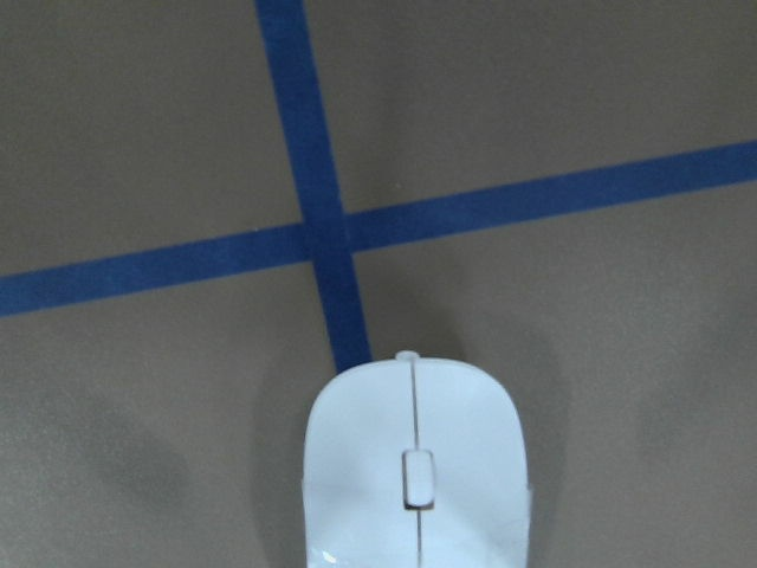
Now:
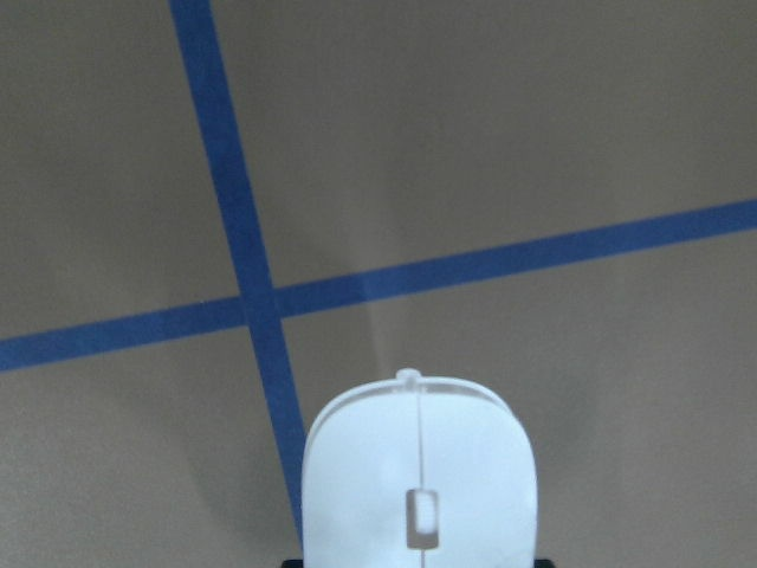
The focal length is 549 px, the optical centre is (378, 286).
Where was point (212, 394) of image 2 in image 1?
[261, 319]
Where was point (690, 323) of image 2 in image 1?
out of view
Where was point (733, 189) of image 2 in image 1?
out of view
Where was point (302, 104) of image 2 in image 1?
out of view
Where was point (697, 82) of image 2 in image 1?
out of view
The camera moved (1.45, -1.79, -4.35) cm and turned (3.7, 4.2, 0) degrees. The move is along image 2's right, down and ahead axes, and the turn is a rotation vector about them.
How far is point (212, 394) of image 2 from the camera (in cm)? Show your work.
In image 1: (261, 319)
Lens distortion: small
With the camera's turn undone = (261, 319) rotated by (-3.7, -4.2, 0) degrees = (217, 356)
Disparity in y = 356 - 394 = -38 px
Pixels from centre = 356 - 286 = 70 px
Depth = (focal length * move down - pixels from centre * move ahead) / disparity = (549 * (-1.79) - 70 * (-4.35)) / (-38) = (-982.71 - (-304.5)) / (-38) = -678.21 / (-38) = 17.8 cm
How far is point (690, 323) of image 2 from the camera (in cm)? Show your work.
In image 1: out of view, so can't triangulate
Estimated depth: about 19.0 cm
